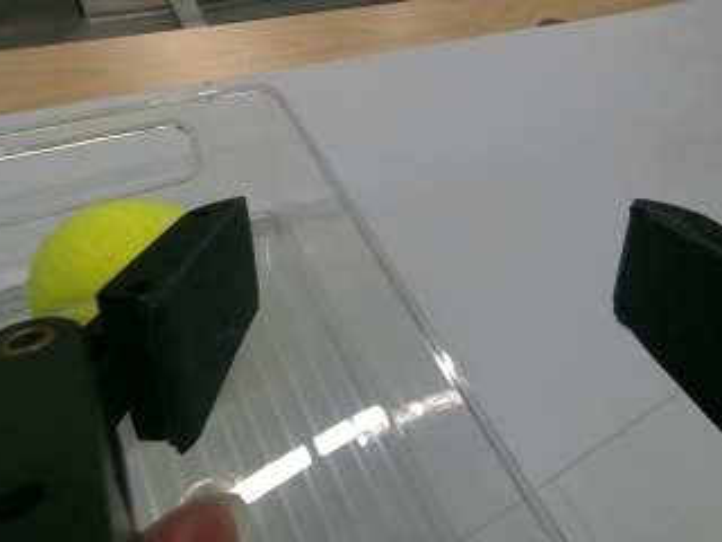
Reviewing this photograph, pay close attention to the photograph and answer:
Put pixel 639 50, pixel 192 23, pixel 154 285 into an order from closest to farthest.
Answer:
1. pixel 154 285
2. pixel 639 50
3. pixel 192 23

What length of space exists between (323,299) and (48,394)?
6.74 inches

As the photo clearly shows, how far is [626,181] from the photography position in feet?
1.019

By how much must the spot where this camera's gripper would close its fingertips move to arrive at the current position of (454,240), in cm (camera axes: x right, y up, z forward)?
(3.7, 1.2, 15.7)

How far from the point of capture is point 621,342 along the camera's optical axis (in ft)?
0.777

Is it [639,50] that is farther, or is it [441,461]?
[639,50]

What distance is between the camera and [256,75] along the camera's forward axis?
1.107 ft

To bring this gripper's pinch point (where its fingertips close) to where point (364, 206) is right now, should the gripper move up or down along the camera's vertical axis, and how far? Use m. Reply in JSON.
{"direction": "up", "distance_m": 0.031}

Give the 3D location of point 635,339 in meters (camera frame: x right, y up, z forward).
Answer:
(0.140, -0.035, 0.238)

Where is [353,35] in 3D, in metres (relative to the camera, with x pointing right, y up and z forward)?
(-0.006, 0.202, 0.421)

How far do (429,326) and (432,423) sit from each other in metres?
0.046

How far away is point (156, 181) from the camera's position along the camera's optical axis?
27.1 cm

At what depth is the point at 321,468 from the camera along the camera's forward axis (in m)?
0.185

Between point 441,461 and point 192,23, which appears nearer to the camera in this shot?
point 441,461

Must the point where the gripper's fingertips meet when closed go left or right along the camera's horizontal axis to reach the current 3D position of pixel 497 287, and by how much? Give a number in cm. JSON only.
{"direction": "right", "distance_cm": 5.6}

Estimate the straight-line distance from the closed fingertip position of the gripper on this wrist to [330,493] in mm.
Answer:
116

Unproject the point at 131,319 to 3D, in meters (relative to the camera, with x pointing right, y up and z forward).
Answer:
(-0.033, -0.007, 0.074)

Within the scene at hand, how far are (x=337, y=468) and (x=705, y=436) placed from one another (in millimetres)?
170

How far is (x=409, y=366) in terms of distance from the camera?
21.7 cm

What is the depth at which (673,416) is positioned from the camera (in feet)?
0.708

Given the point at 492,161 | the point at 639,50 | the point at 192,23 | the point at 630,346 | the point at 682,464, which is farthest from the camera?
the point at 192,23

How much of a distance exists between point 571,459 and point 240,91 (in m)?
0.206

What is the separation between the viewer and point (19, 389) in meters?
0.064

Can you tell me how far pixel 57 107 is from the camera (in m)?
0.303

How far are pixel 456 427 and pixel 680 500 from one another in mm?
100

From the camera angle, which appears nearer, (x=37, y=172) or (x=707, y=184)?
(x=37, y=172)

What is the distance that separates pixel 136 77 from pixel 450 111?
0.220m
